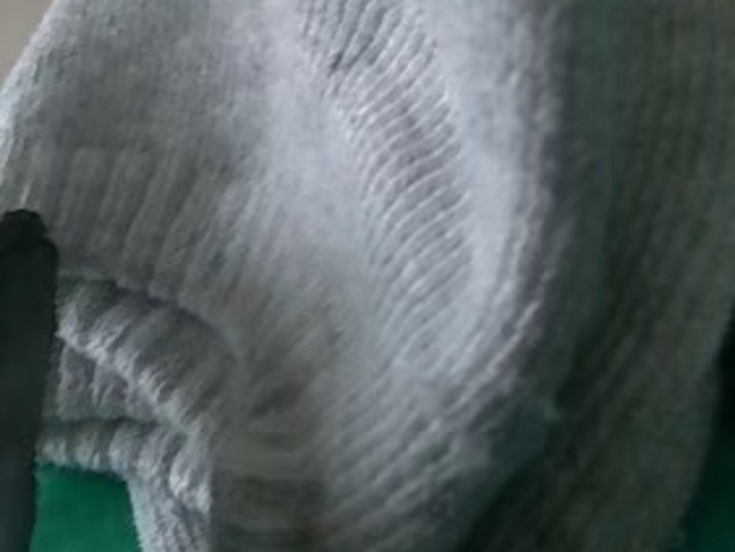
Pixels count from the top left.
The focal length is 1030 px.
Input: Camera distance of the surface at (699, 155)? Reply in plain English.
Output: The estimated depth of the surface at (699, 155) from the camera is 0.067 metres.
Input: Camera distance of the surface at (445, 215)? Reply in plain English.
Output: The estimated depth of the surface at (445, 215) from the camera is 0.072 metres.
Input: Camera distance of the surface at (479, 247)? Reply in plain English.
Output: The estimated depth of the surface at (479, 247) from the camera is 0.066 metres.
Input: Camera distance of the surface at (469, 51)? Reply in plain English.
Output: The estimated depth of the surface at (469, 51) from the camera is 0.066 metres.
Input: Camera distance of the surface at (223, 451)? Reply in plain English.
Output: The estimated depth of the surface at (223, 451) from the camera is 0.089 metres.
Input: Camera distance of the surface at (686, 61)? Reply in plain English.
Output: The estimated depth of the surface at (686, 61) from the camera is 0.067 metres.
